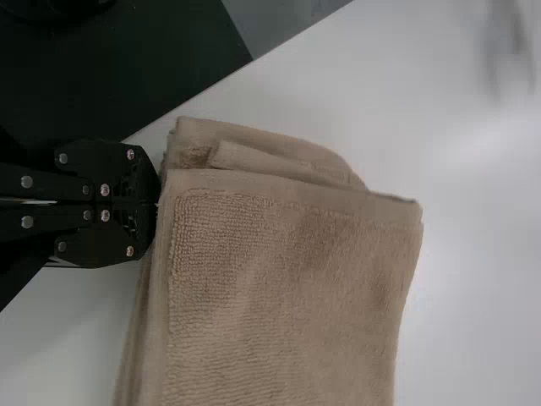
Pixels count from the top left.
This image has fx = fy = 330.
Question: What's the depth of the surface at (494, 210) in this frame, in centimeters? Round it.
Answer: 42 centimetres.

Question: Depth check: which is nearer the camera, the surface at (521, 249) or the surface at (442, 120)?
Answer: It looks like the surface at (442, 120) is nearer.

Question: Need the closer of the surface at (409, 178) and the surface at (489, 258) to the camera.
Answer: Looks like the surface at (409, 178).

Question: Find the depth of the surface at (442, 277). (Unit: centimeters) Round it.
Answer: I'd estimate 36 centimetres.

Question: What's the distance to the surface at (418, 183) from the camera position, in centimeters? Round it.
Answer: The depth is 34 centimetres.

